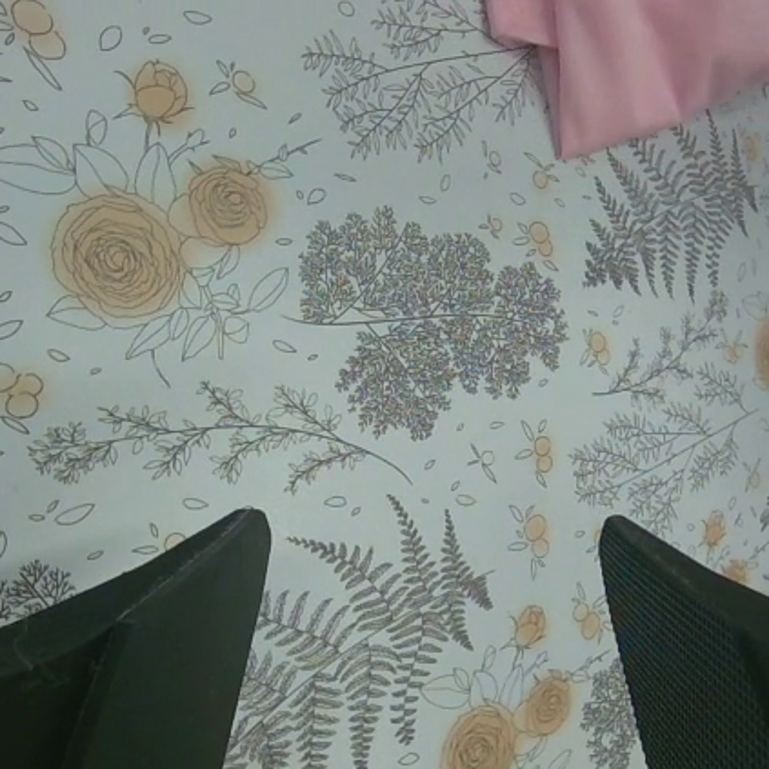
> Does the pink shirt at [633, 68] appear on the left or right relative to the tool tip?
Right.
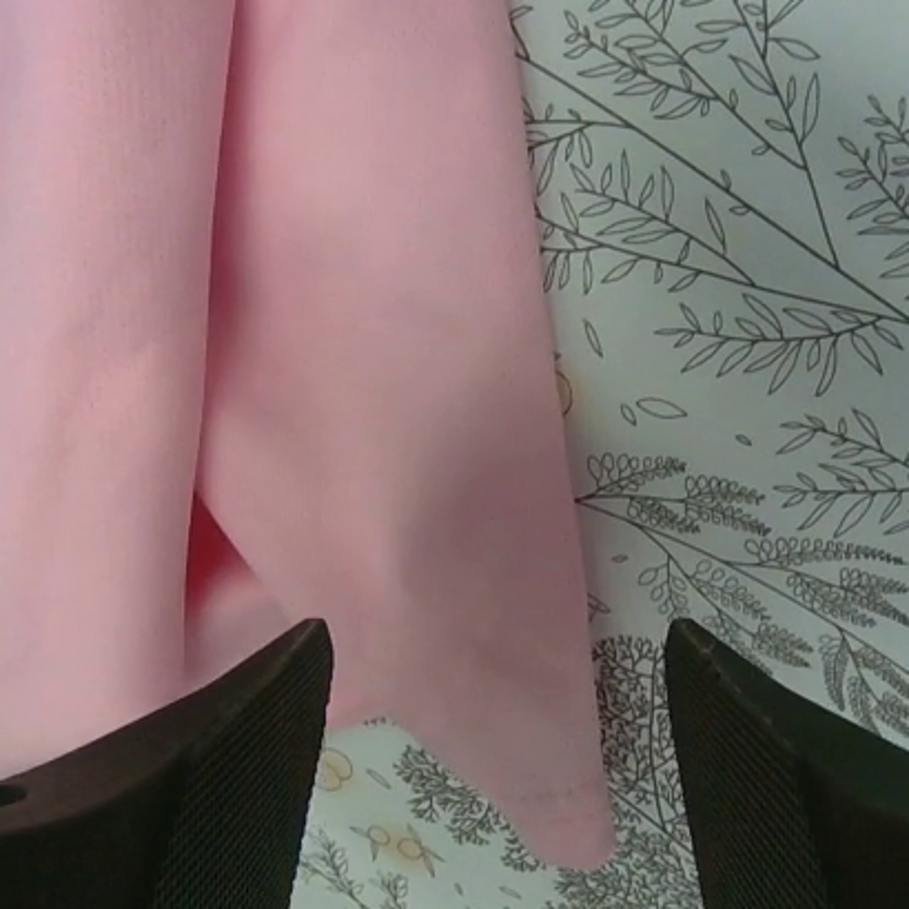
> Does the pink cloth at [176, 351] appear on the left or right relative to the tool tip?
Left.
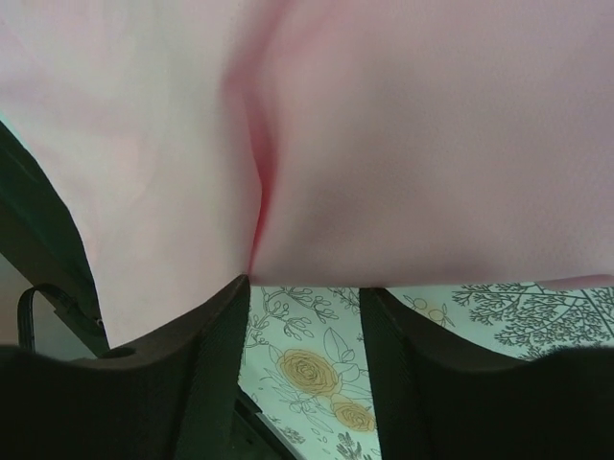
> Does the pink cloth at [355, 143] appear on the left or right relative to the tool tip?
Right.
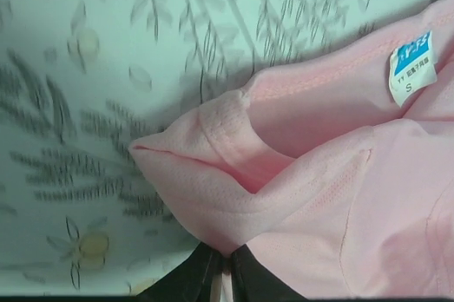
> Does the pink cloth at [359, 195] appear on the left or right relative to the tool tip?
Right.
